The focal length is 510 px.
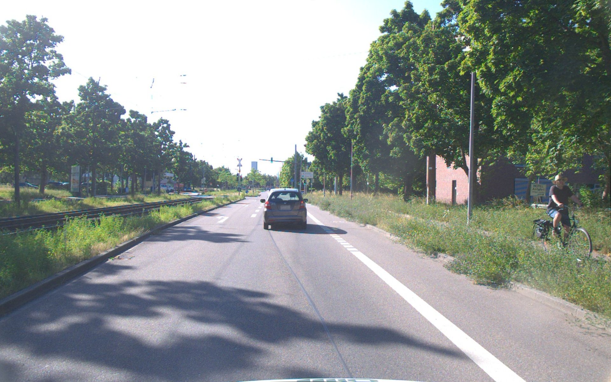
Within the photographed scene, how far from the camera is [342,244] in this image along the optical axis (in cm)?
1429

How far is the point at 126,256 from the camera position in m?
11.6

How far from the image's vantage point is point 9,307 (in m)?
6.32

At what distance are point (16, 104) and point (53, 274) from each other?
23.6 metres

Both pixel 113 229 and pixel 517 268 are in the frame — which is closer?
pixel 517 268

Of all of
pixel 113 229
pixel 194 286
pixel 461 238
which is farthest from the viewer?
pixel 113 229

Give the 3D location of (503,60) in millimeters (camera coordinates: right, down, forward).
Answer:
(4727, -2977, 12558)

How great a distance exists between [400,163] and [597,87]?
27864 mm

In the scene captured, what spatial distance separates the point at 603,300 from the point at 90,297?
6.71m

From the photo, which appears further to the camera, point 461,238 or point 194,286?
point 461,238

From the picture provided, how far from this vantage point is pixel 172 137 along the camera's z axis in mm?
63466

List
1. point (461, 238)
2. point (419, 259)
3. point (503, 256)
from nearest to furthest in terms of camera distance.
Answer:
point (503, 256), point (461, 238), point (419, 259)

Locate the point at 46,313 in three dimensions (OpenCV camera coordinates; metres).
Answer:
(-3.21, 1.46, 6.25)

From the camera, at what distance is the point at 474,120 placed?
2393 cm

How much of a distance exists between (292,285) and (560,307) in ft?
12.6

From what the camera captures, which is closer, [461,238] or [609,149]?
[461,238]

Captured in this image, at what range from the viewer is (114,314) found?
6304mm

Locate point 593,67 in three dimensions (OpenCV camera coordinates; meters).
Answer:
(7.94, -3.23, 14.41)

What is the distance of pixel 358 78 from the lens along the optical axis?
36317 millimetres

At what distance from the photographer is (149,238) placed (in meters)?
15.4

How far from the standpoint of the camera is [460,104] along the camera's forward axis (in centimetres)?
2408

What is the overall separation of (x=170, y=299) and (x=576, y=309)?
536 cm

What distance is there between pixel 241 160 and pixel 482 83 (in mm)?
63710
